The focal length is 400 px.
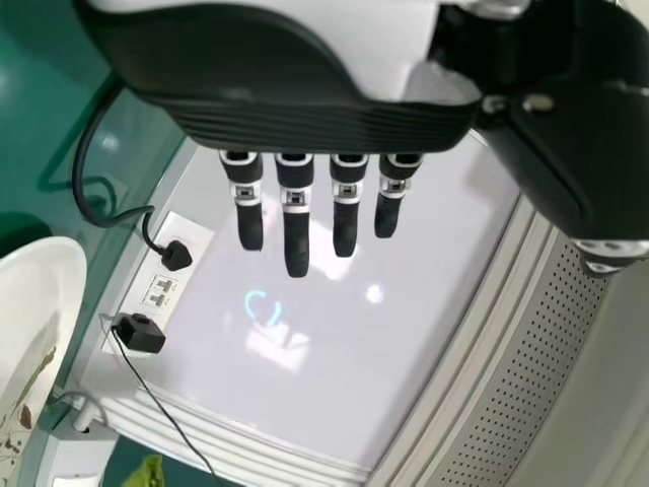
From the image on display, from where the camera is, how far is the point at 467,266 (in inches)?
27.78

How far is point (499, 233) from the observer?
0.723m

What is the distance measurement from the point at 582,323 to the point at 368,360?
1.686ft

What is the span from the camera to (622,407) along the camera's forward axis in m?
0.631

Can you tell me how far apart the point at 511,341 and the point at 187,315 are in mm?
599

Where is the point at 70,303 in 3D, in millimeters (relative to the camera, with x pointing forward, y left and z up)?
(313, 236, -65)

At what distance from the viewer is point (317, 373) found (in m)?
0.641

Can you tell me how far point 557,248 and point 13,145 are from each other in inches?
33.63

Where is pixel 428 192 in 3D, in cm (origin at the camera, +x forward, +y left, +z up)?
(67.7, -16.7, 6.9)

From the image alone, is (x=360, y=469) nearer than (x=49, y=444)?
No

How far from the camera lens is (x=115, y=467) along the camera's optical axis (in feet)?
1.851

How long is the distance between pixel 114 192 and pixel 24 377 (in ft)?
0.638

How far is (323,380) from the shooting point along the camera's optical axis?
645mm

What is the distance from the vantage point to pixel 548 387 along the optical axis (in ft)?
2.507

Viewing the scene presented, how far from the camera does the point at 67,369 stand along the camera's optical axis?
437 millimetres

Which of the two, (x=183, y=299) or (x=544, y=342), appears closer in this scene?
(x=183, y=299)

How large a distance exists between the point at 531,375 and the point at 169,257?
731 mm

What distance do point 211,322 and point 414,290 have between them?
340mm

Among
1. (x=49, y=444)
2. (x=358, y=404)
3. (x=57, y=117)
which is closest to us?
(x=57, y=117)

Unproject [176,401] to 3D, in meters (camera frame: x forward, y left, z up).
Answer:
(0.584, 0.249, -0.274)

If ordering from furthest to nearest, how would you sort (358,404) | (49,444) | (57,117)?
(358,404) > (49,444) > (57,117)

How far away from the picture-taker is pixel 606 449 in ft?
1.998

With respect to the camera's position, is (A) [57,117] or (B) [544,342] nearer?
(A) [57,117]
